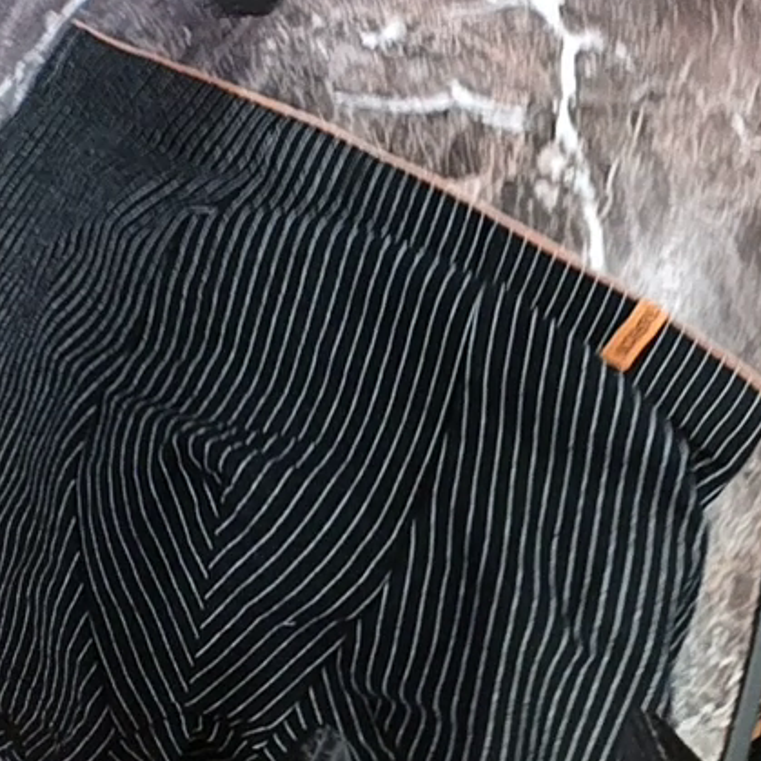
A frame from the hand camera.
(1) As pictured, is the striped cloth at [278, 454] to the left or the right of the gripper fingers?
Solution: left
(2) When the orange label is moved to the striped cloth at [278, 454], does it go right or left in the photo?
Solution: left
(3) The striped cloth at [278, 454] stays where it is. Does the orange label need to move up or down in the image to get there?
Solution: down
